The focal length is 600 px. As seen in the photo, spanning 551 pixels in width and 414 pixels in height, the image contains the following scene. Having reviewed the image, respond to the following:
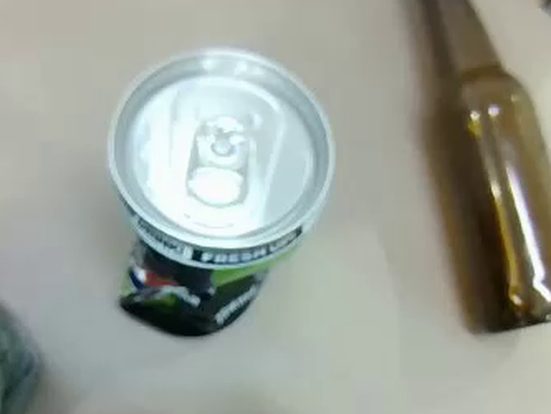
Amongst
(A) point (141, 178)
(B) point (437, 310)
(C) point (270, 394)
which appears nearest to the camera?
(A) point (141, 178)

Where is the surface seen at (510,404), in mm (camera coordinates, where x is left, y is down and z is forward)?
(-124, 98, 284)

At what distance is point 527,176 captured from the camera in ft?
0.86

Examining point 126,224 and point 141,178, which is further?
point 126,224

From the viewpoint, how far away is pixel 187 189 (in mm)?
137

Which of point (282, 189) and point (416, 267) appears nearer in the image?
point (282, 189)

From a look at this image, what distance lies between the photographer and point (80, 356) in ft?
0.78

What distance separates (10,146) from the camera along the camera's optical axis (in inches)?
9.94

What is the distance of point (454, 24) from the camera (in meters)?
0.29

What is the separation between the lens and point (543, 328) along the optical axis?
301mm

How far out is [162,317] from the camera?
0.23 meters

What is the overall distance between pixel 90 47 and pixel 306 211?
181mm

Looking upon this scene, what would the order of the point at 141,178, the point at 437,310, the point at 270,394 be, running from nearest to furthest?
the point at 141,178 < the point at 270,394 < the point at 437,310

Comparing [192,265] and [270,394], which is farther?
[270,394]

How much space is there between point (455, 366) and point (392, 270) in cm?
5.8

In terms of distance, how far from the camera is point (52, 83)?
0.869 ft

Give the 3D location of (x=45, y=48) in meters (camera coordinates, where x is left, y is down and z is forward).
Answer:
(0.108, -0.079, 0.269)

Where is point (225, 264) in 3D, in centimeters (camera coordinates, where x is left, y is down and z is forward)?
(1.1, 1.3, 13.7)

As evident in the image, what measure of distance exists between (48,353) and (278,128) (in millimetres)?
150

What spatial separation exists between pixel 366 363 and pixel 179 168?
16.6 centimetres

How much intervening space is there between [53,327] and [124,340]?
0.03 m

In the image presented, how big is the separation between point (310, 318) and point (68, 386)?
11.1cm

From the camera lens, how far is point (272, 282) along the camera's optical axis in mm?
268
